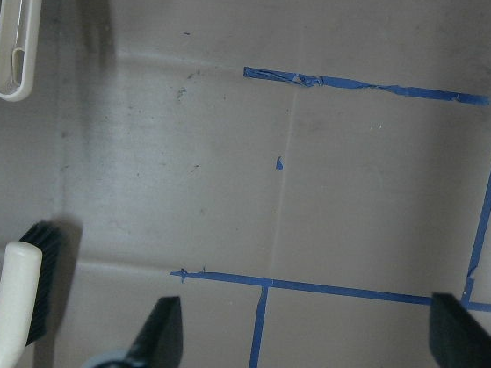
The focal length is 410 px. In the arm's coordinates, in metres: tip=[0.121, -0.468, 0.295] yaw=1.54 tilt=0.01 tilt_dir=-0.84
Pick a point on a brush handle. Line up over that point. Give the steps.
Brush handle: at (22, 257)
Going straight down, the gripper lands at: (287, 176)
Gap right in the picture ≈ -0.277 m
Gap up in the picture ≈ -0.072 m
Picture right, in the arm's axes = (cos(yaw), sin(yaw)) = (cos(1.54), sin(1.54)) = (0.031, 1.000)
Picture up, in the arm's axes = (-sin(yaw), cos(yaw)) = (-1.000, 0.031)
Move = gap right · picture right + gap up · picture up = -0.277 · (0.031, 1.000) + (-0.072) · (-1.000, 0.031) = (0.063, -0.279) m
Target = tip + move = (0.121, -0.468) + (0.063, -0.279) = (0.184, -0.747) m
Length of the move = √(0.063² + (-0.279)²) = 0.286 m
Lined up before the move (within 0.02 m)? 0.286 ≥ 0.02, so no
